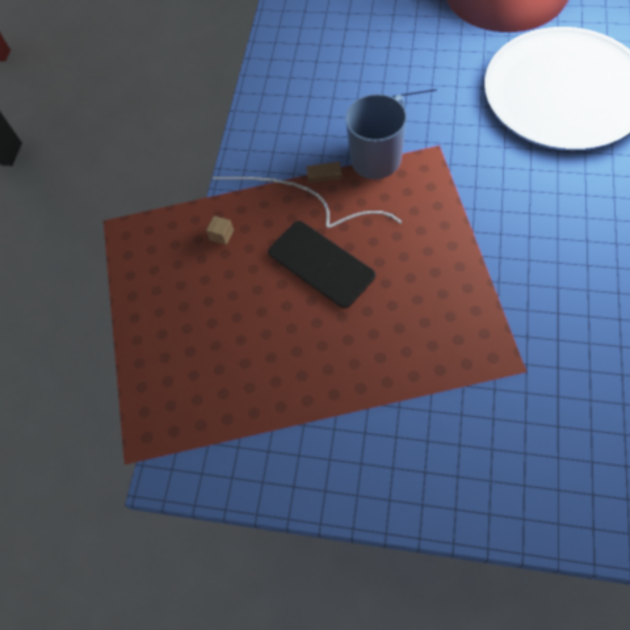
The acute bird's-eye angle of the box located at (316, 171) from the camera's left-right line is 6 degrees.
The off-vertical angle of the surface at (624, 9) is 90 degrees.
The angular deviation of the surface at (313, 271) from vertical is 90 degrees.
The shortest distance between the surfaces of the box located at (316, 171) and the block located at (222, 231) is 0.14 metres.
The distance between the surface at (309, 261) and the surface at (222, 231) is 0.13 metres.
